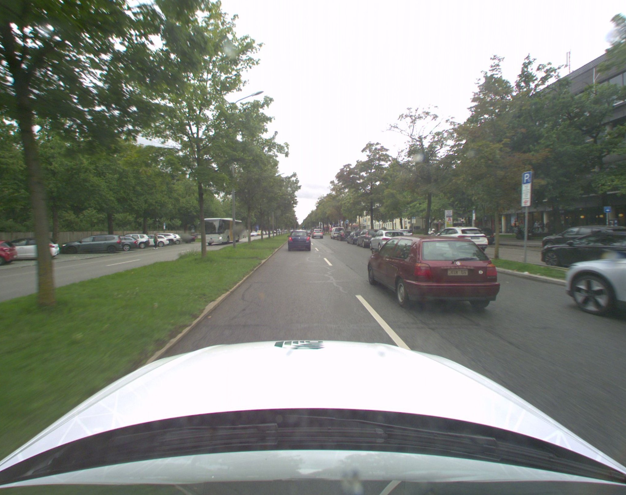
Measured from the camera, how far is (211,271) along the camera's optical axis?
9.51 m

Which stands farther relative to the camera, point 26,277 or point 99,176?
point 99,176

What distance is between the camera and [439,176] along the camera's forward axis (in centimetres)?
1794

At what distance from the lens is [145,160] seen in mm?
9749

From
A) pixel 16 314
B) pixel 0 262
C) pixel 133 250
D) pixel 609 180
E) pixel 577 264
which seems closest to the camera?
pixel 16 314

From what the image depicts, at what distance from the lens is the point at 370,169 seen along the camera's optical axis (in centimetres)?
3273

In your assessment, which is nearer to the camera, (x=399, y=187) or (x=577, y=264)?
(x=577, y=264)

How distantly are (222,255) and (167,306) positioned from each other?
1096 cm

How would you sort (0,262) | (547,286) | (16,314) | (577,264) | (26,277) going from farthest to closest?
1. (0,262)
2. (26,277)
3. (547,286)
4. (577,264)
5. (16,314)

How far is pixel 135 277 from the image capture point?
29.6 ft

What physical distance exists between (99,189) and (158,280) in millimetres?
23856

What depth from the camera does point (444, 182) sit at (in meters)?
17.7

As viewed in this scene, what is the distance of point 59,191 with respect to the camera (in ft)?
79.6

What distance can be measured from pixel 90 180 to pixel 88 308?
25705 mm

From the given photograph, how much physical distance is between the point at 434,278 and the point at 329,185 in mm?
51507

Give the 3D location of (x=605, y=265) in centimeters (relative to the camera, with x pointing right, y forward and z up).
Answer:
(509, 556, -29)

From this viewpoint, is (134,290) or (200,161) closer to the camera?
(134,290)

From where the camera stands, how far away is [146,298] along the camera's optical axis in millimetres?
5645

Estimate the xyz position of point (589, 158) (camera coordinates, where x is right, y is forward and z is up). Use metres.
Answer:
(22.33, 25.16, 7.25)

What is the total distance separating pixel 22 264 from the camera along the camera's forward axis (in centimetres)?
1723

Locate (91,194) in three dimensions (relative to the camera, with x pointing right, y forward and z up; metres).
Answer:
(-20.33, 25.58, 4.78)

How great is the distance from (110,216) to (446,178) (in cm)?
6155

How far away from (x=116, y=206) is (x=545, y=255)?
110 ft
